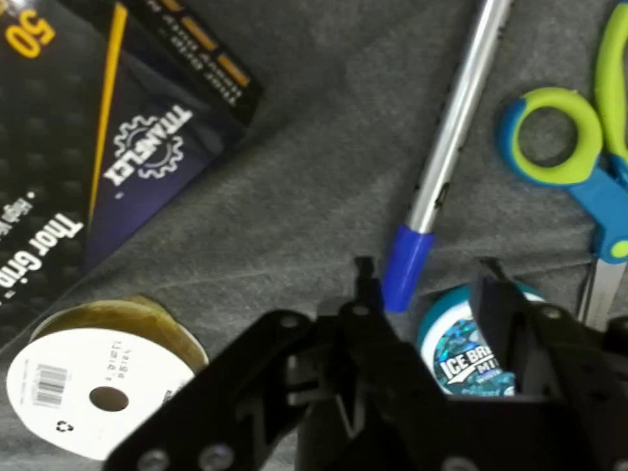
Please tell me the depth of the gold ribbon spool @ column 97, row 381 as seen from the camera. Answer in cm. 26.1
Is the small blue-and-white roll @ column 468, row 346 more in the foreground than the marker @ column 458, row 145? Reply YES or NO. NO
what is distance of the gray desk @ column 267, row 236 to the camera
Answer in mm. 238
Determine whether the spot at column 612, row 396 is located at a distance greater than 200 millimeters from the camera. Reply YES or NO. NO
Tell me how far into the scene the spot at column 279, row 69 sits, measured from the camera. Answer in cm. 20.0
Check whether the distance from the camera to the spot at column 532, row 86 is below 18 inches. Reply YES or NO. YES
